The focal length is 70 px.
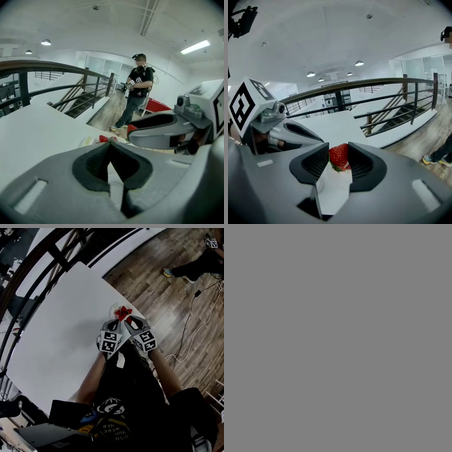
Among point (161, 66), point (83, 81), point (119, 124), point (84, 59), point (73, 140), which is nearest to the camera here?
point (73, 140)

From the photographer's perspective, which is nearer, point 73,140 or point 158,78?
point 73,140

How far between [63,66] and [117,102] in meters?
3.043

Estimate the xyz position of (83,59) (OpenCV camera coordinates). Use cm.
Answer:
(-211.4, -395.9, 394.2)

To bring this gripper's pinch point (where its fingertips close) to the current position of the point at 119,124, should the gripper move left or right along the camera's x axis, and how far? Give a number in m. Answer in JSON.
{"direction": "right", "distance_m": 0.160}

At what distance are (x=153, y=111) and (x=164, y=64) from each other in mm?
2223

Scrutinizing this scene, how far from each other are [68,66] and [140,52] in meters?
3.163

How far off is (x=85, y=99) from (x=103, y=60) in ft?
11.404

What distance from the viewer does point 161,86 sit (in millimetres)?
2583

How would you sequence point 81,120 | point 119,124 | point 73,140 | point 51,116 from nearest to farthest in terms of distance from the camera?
1. point 73,140
2. point 51,116
3. point 81,120
4. point 119,124

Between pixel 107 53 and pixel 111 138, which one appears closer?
pixel 111 138

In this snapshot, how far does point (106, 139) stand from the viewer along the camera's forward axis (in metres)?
0.202

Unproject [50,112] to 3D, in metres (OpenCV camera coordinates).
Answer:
(-0.313, 0.007, 0.259)

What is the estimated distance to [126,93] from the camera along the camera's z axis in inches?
195.32

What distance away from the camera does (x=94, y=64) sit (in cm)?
432.2

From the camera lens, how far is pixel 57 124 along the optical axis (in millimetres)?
228

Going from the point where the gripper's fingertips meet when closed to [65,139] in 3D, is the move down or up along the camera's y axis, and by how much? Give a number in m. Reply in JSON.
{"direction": "down", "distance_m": 0.045}

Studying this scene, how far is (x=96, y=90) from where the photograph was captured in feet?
5.170

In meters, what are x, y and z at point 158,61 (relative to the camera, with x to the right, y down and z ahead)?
(2.083, -2.231, 2.132)

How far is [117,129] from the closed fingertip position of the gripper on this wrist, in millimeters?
1455

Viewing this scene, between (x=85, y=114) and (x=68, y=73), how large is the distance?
2023mm

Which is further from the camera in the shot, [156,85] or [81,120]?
[156,85]

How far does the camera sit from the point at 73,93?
2.864m

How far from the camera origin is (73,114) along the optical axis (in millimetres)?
2448

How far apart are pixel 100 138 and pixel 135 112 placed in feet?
9.035

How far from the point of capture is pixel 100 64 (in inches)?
169.11

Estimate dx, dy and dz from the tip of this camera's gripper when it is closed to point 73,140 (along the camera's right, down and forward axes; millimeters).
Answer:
(-139, 47, 88)
